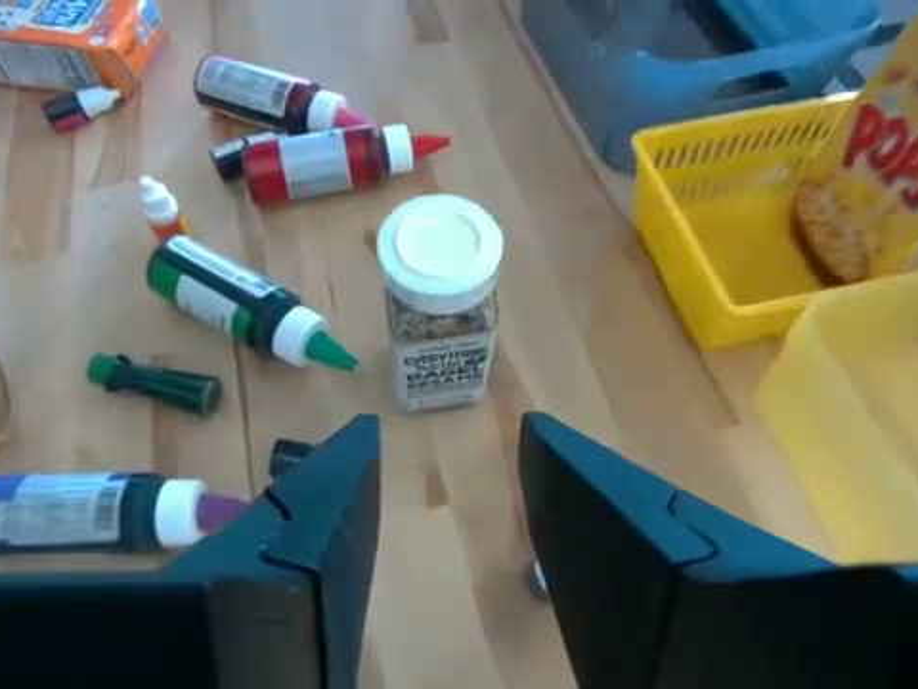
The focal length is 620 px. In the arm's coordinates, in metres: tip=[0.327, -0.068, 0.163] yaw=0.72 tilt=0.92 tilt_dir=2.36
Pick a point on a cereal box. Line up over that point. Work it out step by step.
Cereal box: pixel (888, 182)
Where the gripper would land: (463, 607)
Error right in the image ≈ 0.197 m
Error up in the image ≈ 0.164 m
Image right, in the arm's axes = (cos(yaw), sin(yaw)) = (cos(0.72), sin(0.72)) = (0.752, 0.659)
Image up, in the arm's axes = (-sin(yaw), cos(yaw)) = (-0.659, 0.752)
Move = error right · image right + error up · image up = 0.197 · (0.752, 0.659) + 0.164 · (-0.659, 0.752) = (0.040, 0.253) m
Target = tip + move = (0.327, -0.068) + (0.040, 0.253) = (0.367, 0.185) m
Length of the move = √(0.040² + 0.253²) = 0.256 m
Lined up before the move (within 0.02 m)? 0.256 ≥ 0.02, so no
